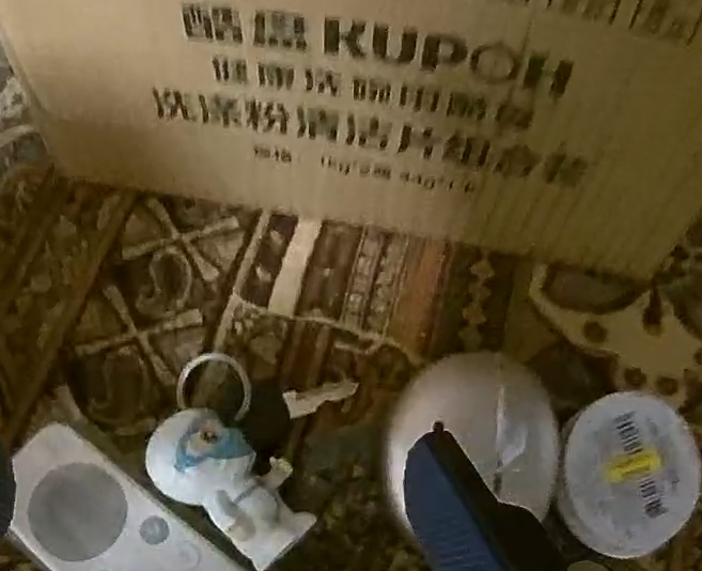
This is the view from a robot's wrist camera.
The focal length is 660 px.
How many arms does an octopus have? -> An octopus has eight arms.
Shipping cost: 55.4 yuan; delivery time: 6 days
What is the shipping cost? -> 55.4 yuan
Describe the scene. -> A cardboard box with dark printed text stands on a patterned cloth in brown and cream tones. In front of it are a white device with a round pad, a key on a ring with a small figurine, a pale rounded object and a round item with a barcode sticker. A dark blue and black gripper part reaches in from the bottom edge.
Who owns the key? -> The photo can't tell.
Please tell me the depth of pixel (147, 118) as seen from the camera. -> 19.9 cm
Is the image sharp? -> No, it's rather blurry.
